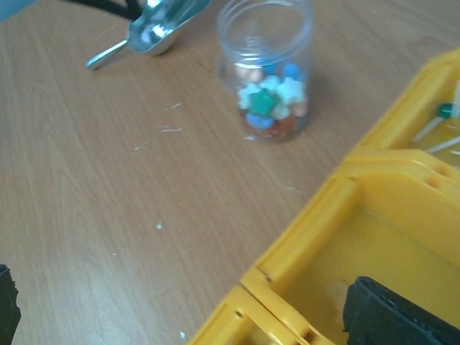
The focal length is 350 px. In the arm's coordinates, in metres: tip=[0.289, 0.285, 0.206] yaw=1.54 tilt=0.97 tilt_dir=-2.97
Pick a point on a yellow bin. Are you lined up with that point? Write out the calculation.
Yellow bin: at (390, 249)
Spot straight below the gripper: (252, 329)
Gap right in the picture ≈ 0.103 m
Gap up in the picture ≈ 0.055 m
Picture right, in the arm's axes = (cos(yaw), sin(yaw)) = (cos(1.54), sin(1.54)) = (0.031, 1.000)
Picture up, in the arm's axes = (-sin(yaw), cos(yaw)) = (-1.000, 0.031)
Move = gap right · picture right + gap up · picture up = 0.103 · (0.031, 1.000) + 0.055 · (-1.000, 0.031) = (-0.052, 0.105) m
Goal = tip + move = (0.289, 0.285) + (-0.052, 0.105) = (0.237, 0.390) m
Length of the move = √((-0.052)² + 0.105²) = 0.117 m
Lined up (within 0.02 m)? 0.117 ≥ 0.02, so no
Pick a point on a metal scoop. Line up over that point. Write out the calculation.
Metal scoop: at (166, 13)
Spot straight below the gripper: (252, 329)
Gap right in the picture ≈ -0.067 m
Gap up in the picture ≈ 0.328 m
Picture right, in the arm's axes = (cos(yaw), sin(yaw)) = (cos(1.54), sin(1.54)) = (0.031, 1.000)
Picture up, in the arm's axes = (-sin(yaw), cos(yaw)) = (-1.000, 0.031)
Move = gap right · picture right + gap up · picture up = -0.067 · (0.031, 1.000) + 0.328 · (-1.000, 0.031) = (-0.330, -0.057) m
Goal = tip + move = (0.289, 0.285) + (-0.330, -0.057) = (-0.041, 0.228) m
Length of the move = √((-0.330)² + (-0.057)²) = 0.335 m
Lined up to begin with (within 0.02 m)? 0.335 ≥ 0.02, so no
